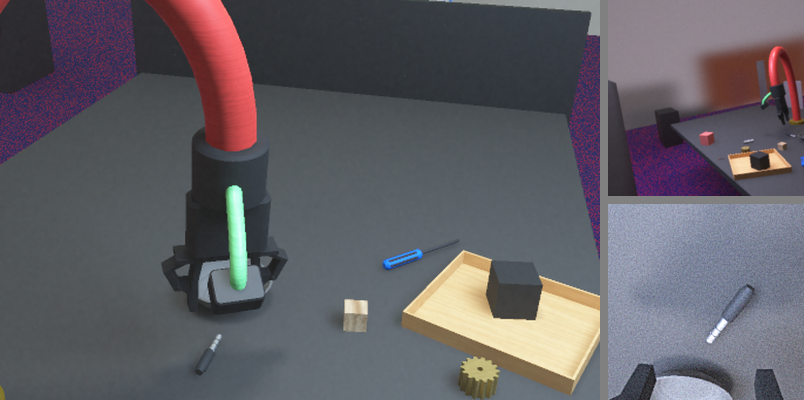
### Less than 20 cm from the camera: is that where the bowl at <688, 398> is? Yes or no?
no

### How much distance separates the camera from the plug at <732, 310>? Round it.
~17 cm

### Could you work out the distance between the spot at pixel <676, 385> and the bowl at <688, 398>? Round it.
~3 cm

### How far is it from the spot at pixel <753, 300> over to the plug at <732, 310>? Round it.
~2 cm

### Can you tell how far the spot at pixel <703, 280> is from the camera? Round it.
~17 cm

### What distance separates the spot at pixel <676, 385> from the camera? Round it.
~23 cm

### Find the distance between the spot at pixel <667, 330> and the camera. Round it.
~19 cm

### The spot at pixel <730, 365> is how far from the camera? Round it.
~22 cm

